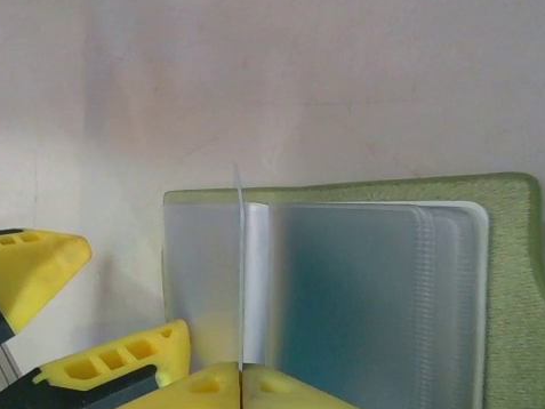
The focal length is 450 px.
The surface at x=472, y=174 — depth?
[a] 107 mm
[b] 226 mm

[a]

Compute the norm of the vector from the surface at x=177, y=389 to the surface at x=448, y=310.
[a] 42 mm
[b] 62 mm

[b]

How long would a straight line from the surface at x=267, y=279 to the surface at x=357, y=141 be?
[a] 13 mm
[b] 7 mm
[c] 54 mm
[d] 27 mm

[c]

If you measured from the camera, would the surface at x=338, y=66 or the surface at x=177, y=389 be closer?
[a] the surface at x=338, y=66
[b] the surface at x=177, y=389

[b]

